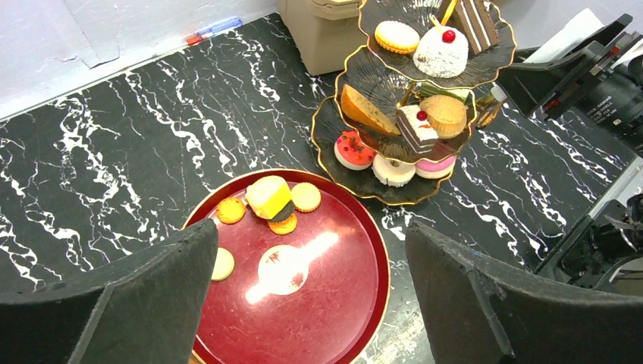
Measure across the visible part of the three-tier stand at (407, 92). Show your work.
Physical span ≈ 19.6 cm
Edges: (345, 65), (476, 122)
Span in the image = sqrt((476 - 345)^2 + (122 - 65)^2) = 143 px
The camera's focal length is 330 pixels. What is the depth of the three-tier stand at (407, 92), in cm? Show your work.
Distance = focal length * physical span / span in the image = 330 * 19.6 / 143 = 45.2 cm
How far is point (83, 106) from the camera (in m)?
0.547
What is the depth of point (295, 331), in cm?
43.7
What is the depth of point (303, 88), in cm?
62.4
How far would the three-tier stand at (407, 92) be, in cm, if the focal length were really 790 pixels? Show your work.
Distance = focal length * physical span / span in the image = 790 * 19.6 / 143 = 108.3 cm
